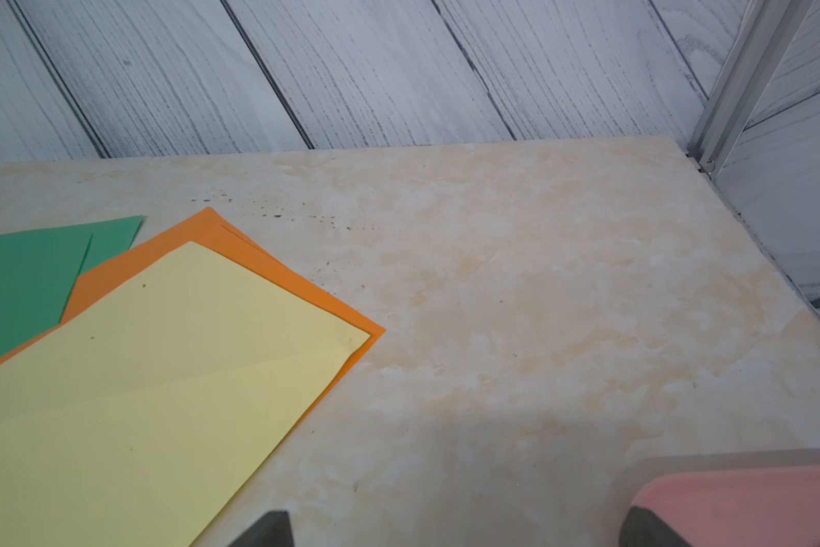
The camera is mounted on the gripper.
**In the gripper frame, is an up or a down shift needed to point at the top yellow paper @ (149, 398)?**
down

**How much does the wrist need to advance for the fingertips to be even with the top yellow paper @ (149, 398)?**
0.090 m

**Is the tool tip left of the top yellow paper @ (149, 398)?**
no

